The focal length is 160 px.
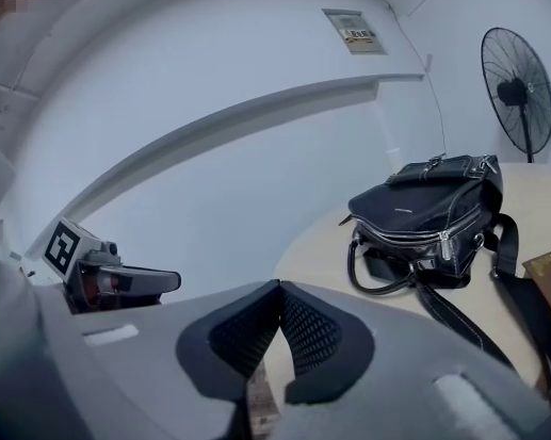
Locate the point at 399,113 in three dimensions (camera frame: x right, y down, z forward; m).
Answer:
(0.999, -0.837, 0.927)

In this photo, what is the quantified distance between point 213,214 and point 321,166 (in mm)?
788

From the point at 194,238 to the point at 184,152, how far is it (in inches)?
22.39

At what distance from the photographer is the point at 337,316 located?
0.066 m

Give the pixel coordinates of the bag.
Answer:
(432, 215)

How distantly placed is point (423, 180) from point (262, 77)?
998 mm

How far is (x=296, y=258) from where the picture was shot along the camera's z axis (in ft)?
1.417

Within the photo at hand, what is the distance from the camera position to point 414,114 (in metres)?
0.915

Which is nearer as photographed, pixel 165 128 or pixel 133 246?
pixel 165 128

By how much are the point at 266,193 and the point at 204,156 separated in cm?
47.3

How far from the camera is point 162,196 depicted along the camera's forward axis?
3.128 ft

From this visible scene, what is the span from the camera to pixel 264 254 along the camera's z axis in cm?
112.8

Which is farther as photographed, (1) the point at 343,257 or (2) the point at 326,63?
(2) the point at 326,63

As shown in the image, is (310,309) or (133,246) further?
(133,246)

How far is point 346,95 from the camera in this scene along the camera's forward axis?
36.30 inches

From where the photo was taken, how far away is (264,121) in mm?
922

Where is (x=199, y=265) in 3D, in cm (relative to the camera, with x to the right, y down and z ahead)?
(-53.9, 33.4, 109.1)

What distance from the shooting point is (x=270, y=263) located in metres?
1.150
